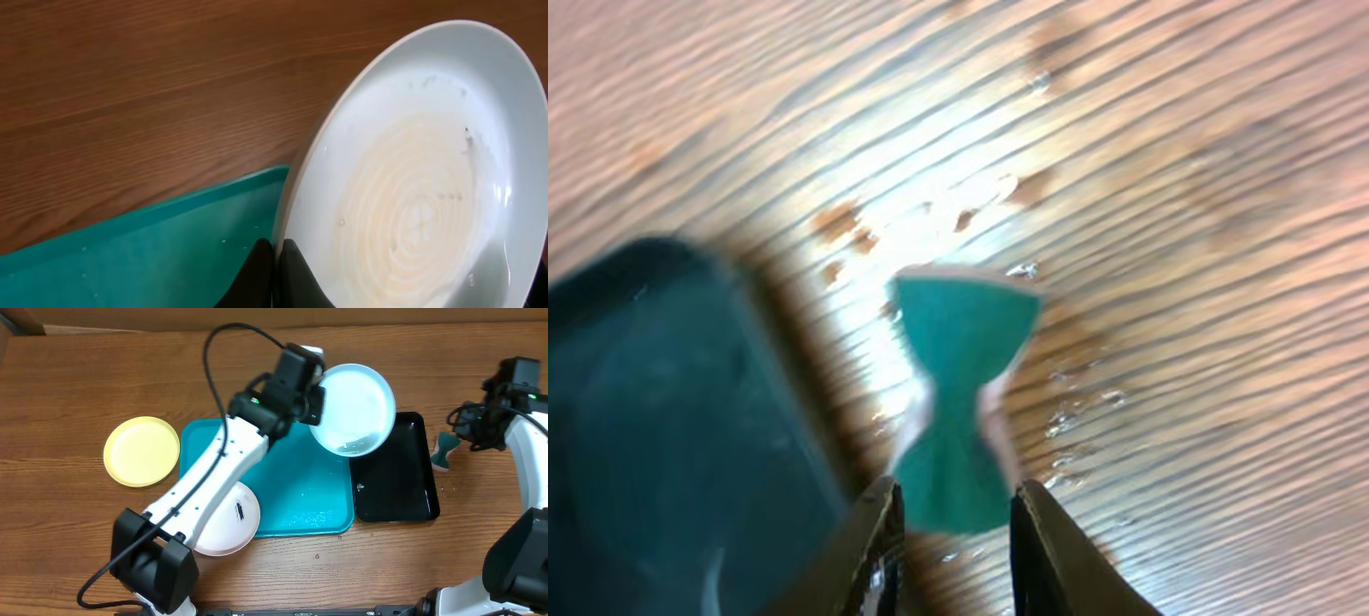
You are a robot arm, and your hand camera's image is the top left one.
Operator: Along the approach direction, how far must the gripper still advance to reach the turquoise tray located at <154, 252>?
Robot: Approximately 0.129 m.
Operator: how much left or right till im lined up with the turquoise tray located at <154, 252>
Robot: 0.117 m to the left.
